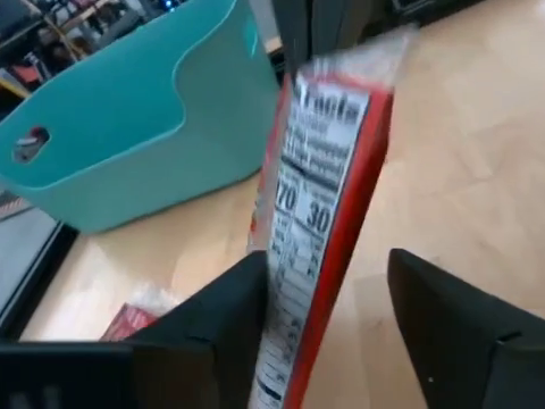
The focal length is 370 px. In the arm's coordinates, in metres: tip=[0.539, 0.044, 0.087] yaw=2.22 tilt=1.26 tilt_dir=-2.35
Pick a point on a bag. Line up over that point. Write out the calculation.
Bag: pixel (321, 170)
Going straight down, the gripper lands at: (329, 272)
Offset right in the image ≈ 0.012 m (as if seen from straight overhead; perspective puts the point's pixel left of the landing spot)
Offset up in the image ≈ -0.004 m
Image right, in the arm's axes = (cos(yaw), sin(yaw)) = (cos(2.22), sin(2.22)) = (-0.605, 0.797)
Image up, in the arm's axes = (-sin(yaw), cos(yaw)) = (-0.797, -0.605)
Move = offset right × image right + offset up × image up = 0.012 × (-0.605, 0.797) + (-0.004) × (-0.797, -0.605) = (-0.004, 0.012) m
Goal = tip + move = (0.539, 0.044) + (-0.004, 0.012) = (0.535, 0.056) m
Length of the move = √((-0.004)² + 0.012²) = 0.013 m
Already lined up (within 0.02 m)? 0.013 < 0.02, so yes
